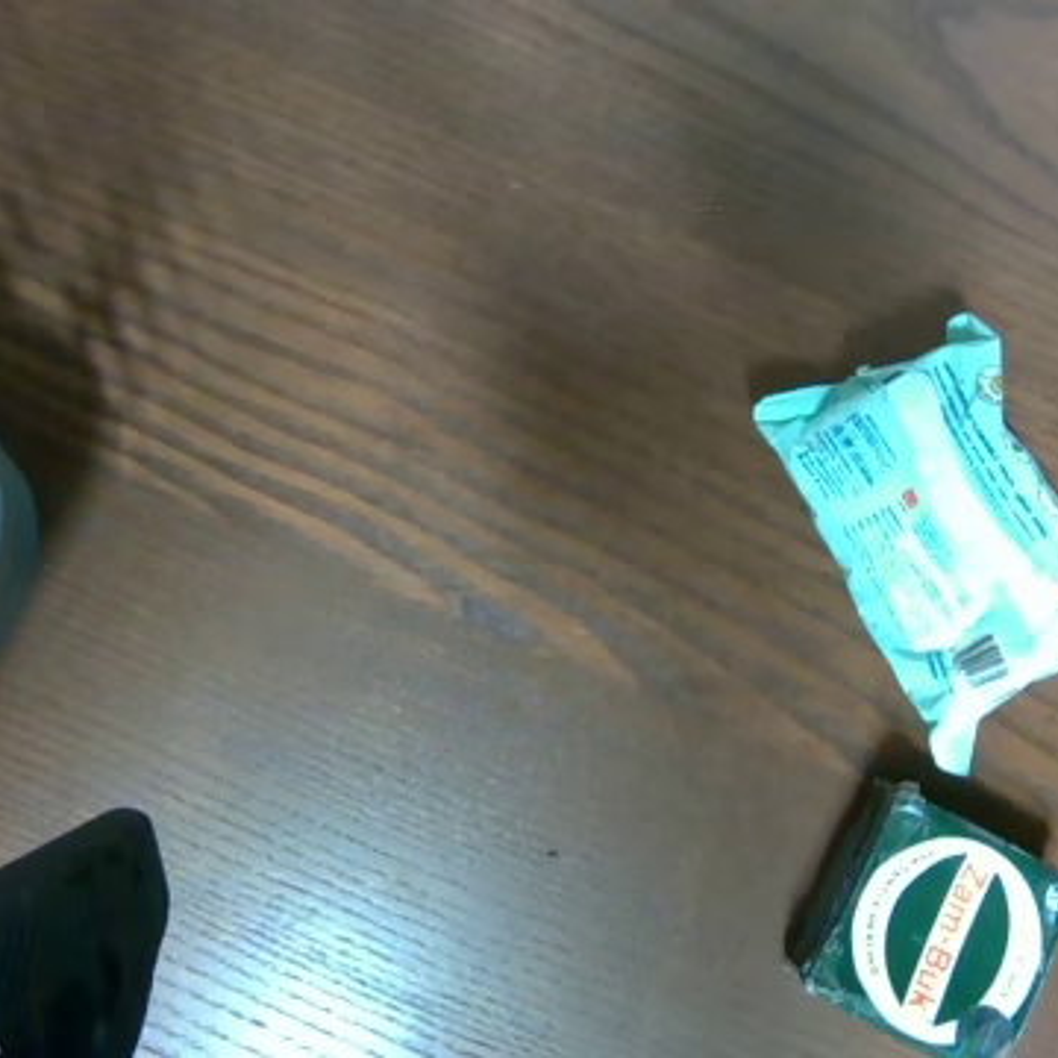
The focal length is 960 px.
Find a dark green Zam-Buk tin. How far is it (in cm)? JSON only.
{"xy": [924, 941], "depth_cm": 26.7}
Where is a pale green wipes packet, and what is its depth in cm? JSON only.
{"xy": [991, 598], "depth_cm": 27.2}
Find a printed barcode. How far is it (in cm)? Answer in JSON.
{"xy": [977, 659], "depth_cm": 27.3}
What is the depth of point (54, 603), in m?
0.281
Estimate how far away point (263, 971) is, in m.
0.272
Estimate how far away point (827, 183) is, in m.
0.324
